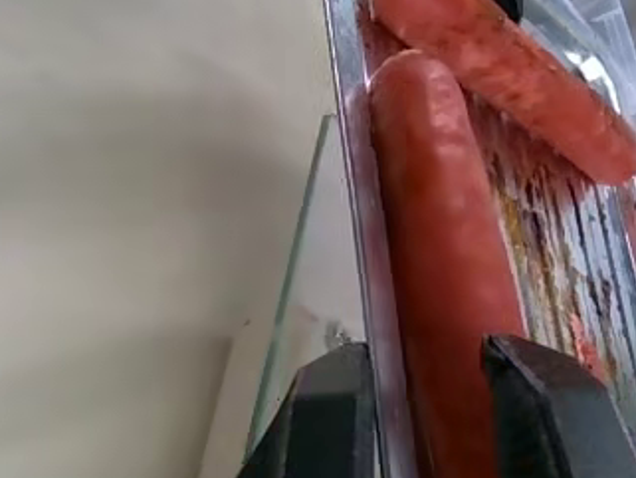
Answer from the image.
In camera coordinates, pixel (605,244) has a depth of 197 millimeters.
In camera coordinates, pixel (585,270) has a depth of 183 millimeters.
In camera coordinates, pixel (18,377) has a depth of 171 millimeters.
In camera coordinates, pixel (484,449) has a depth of 96 millimeters.
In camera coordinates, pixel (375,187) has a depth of 121 millimeters.
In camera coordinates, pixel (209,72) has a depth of 278 millimeters.
